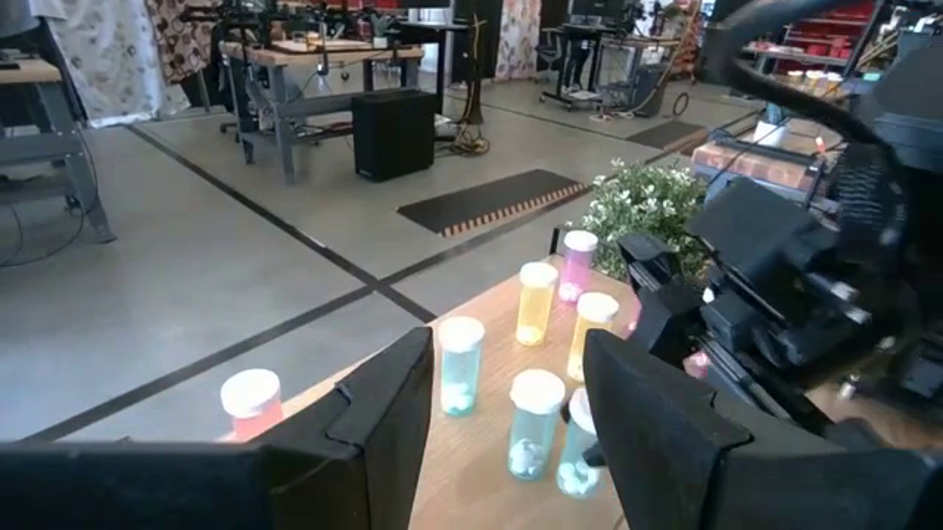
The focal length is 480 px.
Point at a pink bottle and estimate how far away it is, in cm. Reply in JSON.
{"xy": [581, 242], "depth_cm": 40.1}
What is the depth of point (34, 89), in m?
2.022
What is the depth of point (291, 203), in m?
2.922
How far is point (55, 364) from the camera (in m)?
1.645
